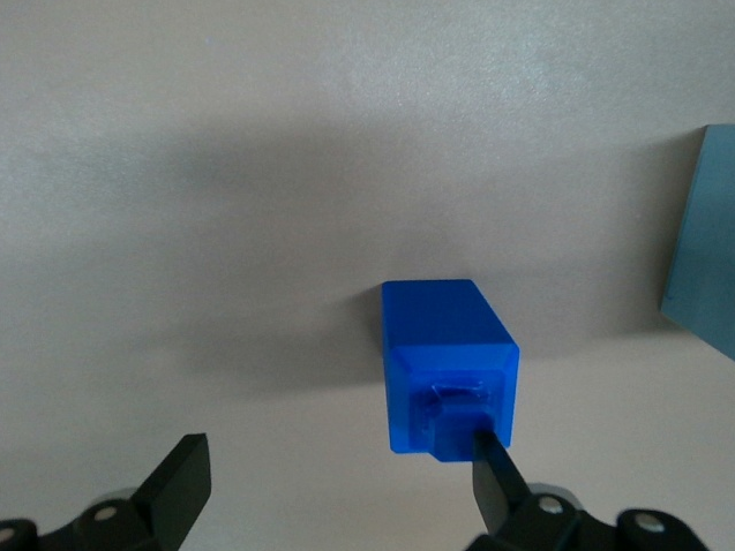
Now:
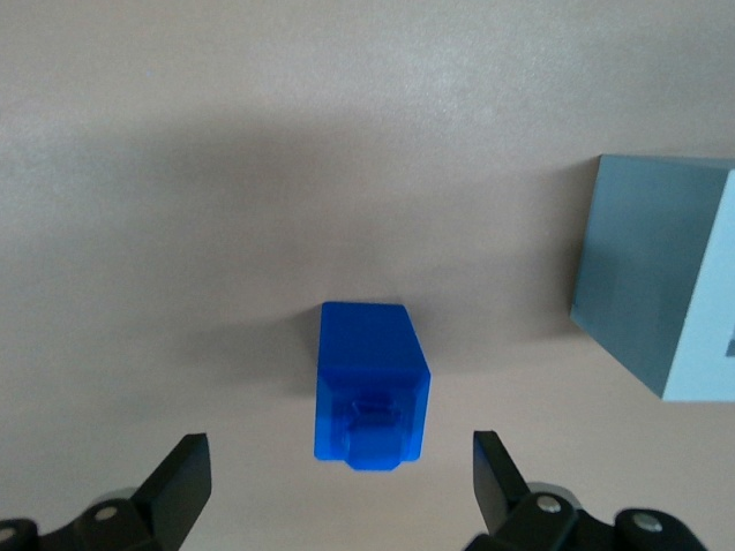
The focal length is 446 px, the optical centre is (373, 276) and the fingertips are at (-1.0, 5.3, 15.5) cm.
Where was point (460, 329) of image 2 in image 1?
[537, 321]
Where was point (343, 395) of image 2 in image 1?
[420, 378]
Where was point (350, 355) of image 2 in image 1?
[423, 334]
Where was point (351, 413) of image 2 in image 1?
[431, 397]
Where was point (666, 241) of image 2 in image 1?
out of view
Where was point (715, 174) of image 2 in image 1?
out of view
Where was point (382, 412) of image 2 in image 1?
[467, 394]
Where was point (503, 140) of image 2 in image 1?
[594, 110]
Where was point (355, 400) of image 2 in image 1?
[435, 383]
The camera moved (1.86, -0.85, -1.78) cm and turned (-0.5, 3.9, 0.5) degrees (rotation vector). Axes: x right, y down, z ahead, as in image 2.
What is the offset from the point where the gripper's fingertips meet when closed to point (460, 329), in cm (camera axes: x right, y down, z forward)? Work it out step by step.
Same point in image 1: (537, 321)
Lens distortion: small
With the camera's turn undone = (537, 321) rotated by (0.5, -3.9, -0.5) degrees = (504, 315)
Disparity in x = 504 - 460 = 44 px
Pixels from centre = 504 - 373 = 131 px
Depth = (focal length * move right - pixels from centre * move ahead) / disparity = (446 * 1.86 - 131 * (-1.78)) / 44 = (829.56 - (-233.18)) / 44 = 1062.74 / 44 = 24.2 cm
Right of the camera = (x - centre x) * depth / focal length = (460 - 373) * 24.2 / 446 = 4.7 cm
Down from the camera = (y - centre y) * depth / focal length = (329 - 276) * 24.2 / 446 = 2.9 cm
From the fingertips = (right, down, depth) - fingertips = (4.7, 2.9, 24.2) - (-1.0, 5.3, 15.5) = (5.7, -2.4, 8.7) cm
Between the fingers? no
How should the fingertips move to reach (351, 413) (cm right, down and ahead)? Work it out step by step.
Same point in image 1: (431, 397)
Lens distortion: small
With the camera's turn undone = (431, 397) rotated by (0.5, -3.9, -0.5) degrees = (401, 392)
Disparity in x = 401 - 351 = 50 px
Pixels from centre = 401 - 373 = 28 px
Depth = (focal length * move right - pixels from centre * move ahead) / disparity = (446 * 1.86 - 28 * (-1.78)) / 50 = (829.56 - (-49.84)) / 50 = 879.4 / 50 = 17.6 cm
Right of the camera = (x - centre x) * depth / focal length = (351 - 373) * 17.6 / 446 = -0.9 cm
Down from the camera = (y - centre y) * depth / focal length = (413 - 276) * 17.6 / 446 = 5.4 cm
From the fingertips = (right, down, depth) - fingertips = (-0.9, 5.4, 17.6) - (-1.0, 5.3, 15.5) = (0.1, 0.1, 2.1) cm
Between the fingers? no
